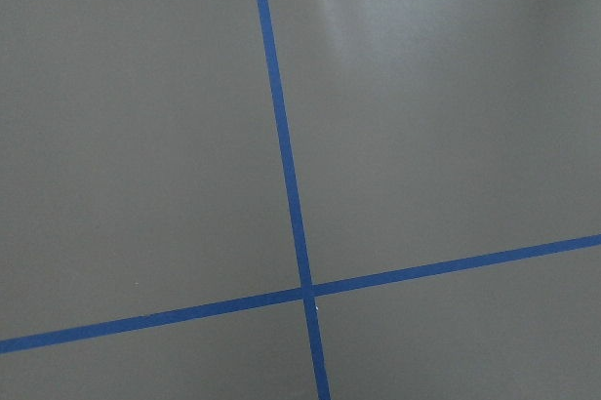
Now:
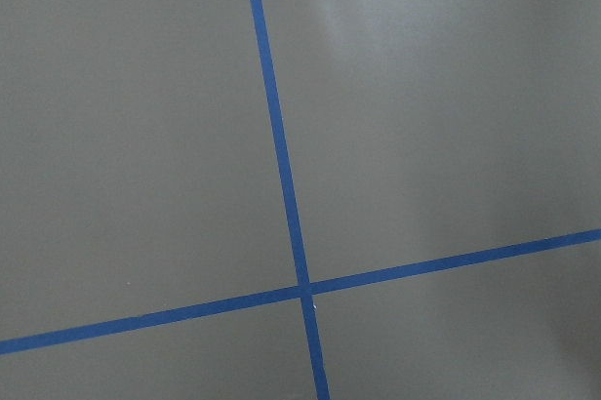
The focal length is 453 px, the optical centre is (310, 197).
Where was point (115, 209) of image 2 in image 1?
[124, 210]
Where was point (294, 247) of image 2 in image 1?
[297, 250]
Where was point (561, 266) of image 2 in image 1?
[553, 272]
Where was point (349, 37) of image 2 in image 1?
[354, 48]
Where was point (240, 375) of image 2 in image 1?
[244, 373]
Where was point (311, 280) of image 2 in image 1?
[314, 282]
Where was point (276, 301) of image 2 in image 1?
[280, 303]
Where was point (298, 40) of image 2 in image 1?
[304, 49]
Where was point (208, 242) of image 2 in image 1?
[214, 244]
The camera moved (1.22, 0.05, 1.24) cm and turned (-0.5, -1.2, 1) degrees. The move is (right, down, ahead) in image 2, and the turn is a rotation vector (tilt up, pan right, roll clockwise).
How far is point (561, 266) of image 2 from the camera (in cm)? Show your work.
Match in image 1: (553, 272)
Lens distortion: small
Without the rotation = (553, 272) rotated by (0.5, 1.2, -1) degrees = (566, 264)
Disparity in x = 566 − 561 = 5 px, too small to triangulate
Estimated depth ≈ 41.9 cm
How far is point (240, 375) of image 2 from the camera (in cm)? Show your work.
Match in image 1: (244, 373)
Lens distortion: small
Without the rotation = (244, 373) rotated by (0.5, 1.2, -1) degrees = (257, 369)
Disparity in x = 257 − 240 = 17 px
Pixels from centre = 257 − 310 = -53 px
Depth = (focal length × move right − pixels from centre × move ahead) / disparity = (453 × 1.22 − (-53) × 1.24) / 17 = (552.66 − (-65.72)) / 17 = 618.38 / 17 = 36.4 cm
